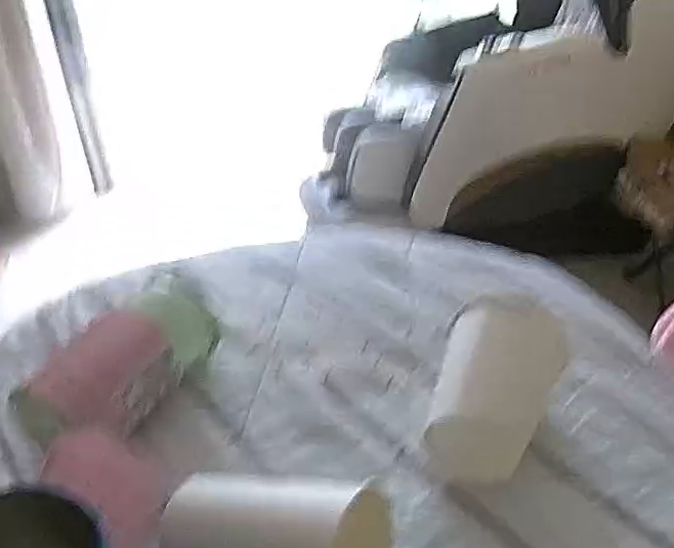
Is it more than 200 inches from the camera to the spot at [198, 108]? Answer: no
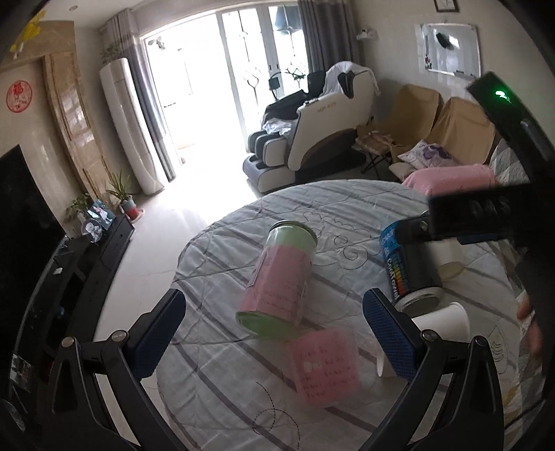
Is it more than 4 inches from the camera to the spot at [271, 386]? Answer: yes
